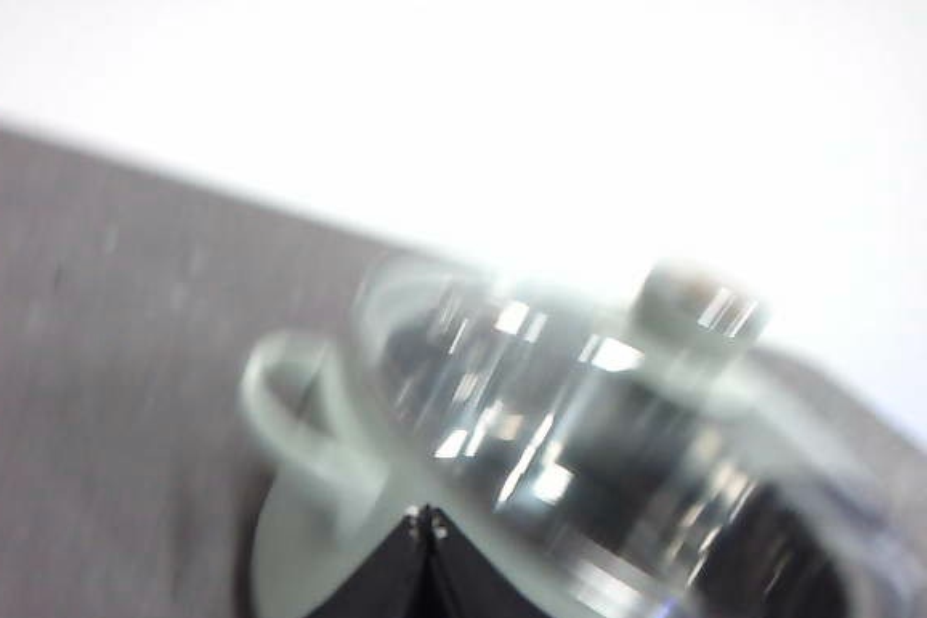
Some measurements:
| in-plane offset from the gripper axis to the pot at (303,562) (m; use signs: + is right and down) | (-0.043, 0.076) |
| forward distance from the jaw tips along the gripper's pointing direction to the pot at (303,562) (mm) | 103 |
